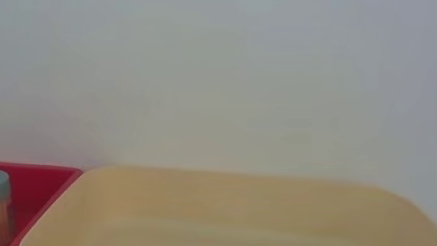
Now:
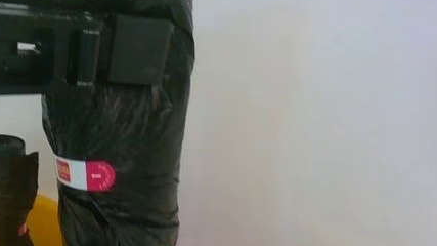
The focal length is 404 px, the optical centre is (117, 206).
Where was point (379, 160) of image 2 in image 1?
[99, 52]
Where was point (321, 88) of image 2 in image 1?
[56, 15]
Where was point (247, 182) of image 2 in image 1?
[35, 91]
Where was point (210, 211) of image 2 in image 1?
[20, 120]
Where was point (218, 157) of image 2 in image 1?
[13, 78]
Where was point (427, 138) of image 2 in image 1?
[116, 32]
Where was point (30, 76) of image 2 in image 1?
moved
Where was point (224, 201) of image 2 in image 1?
[26, 109]
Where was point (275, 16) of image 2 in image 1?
out of view
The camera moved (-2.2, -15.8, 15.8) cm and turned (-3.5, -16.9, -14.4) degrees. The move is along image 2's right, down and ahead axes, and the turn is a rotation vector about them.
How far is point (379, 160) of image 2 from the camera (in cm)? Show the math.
Same point in image 1: (99, 52)
Lens distortion: small
Without the rotation = (99, 52) rotated by (3.5, 16.9, 14.4) degrees = (266, 31)
Shift in y = 31 - 160 = -129 px
Pixels from centre = 31 - 206 = -175 px
Depth = (focal length * move down - pixels from centre * move ahead) / shift = (404 * (-15.8) - (-175) * 15.8) / (-129) = (-6383.2 - (-2765)) / (-129) = -3618.2 / (-129) = 28.0 cm
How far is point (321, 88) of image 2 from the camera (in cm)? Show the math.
Same point in image 1: (56, 15)
Lens distortion: small
Without the rotation = (56, 15) rotated by (3.5, 16.9, 14.4) degrees = (230, -14)
Shift in y = -14 - 88 = -102 px
Pixels from centre = -14 - 206 = -220 px
Depth = (focal length * move down - pixels from centre * move ahead) / shift = (404 * (-15.8) - (-220) * 15.8) / (-102) = (-6383.2 - (-3476)) / (-102) = -2907.2 / (-102) = 28.5 cm
